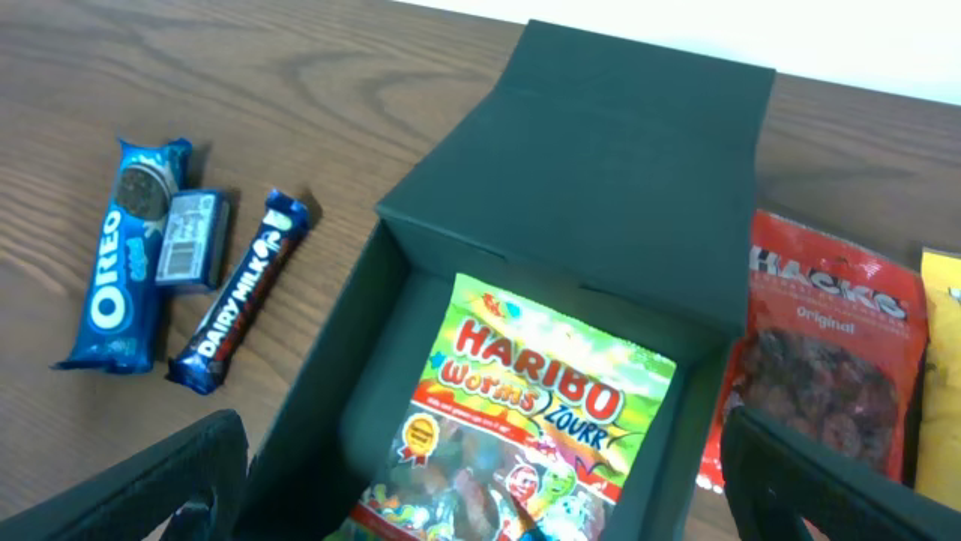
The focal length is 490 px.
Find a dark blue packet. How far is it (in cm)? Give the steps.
Location: (125, 298)
Endpoints: (102, 369), (142, 147)
Size in pixels = √((142 - 102)² + (369 - 147)²) = 226 px
Actual size ≈ 16.6 cm
Depth = focal length × actual size / size in pixels = 490 × 16.6 / 226 = 36.0 cm
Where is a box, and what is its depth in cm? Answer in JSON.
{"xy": [575, 200], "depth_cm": 29.3}
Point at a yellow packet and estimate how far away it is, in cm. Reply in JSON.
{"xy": [946, 284], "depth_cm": 27.8}
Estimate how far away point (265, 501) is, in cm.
24.8
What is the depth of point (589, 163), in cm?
32.5
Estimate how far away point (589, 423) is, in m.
0.280
